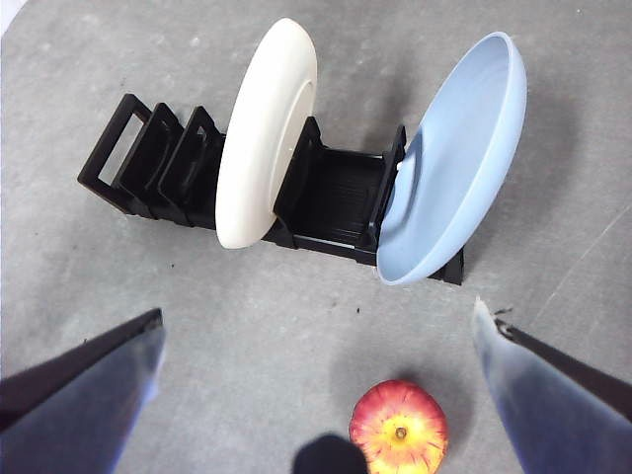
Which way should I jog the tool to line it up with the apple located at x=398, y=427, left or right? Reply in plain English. To line up with the apple located at x=398, y=427, the gripper must shift right.
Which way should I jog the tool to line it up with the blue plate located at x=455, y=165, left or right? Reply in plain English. To line up with the blue plate located at x=455, y=165, the gripper must shift right.
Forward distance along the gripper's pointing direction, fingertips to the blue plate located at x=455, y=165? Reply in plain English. The along-axis distance from the fingertips to the blue plate located at x=455, y=165 works out to 23.7 centimetres.
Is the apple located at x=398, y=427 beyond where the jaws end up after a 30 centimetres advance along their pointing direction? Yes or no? No
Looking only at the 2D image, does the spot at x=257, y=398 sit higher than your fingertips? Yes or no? No.
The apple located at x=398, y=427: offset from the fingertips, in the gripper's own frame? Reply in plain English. In the end effector's own frame, reaching the apple located at x=398, y=427 takes a move of 5.2 centimetres to the right, 16.2 centimetres down and 12.4 centimetres forward.
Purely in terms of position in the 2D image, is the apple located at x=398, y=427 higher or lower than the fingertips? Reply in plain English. The apple located at x=398, y=427 is lower in the 2D image.
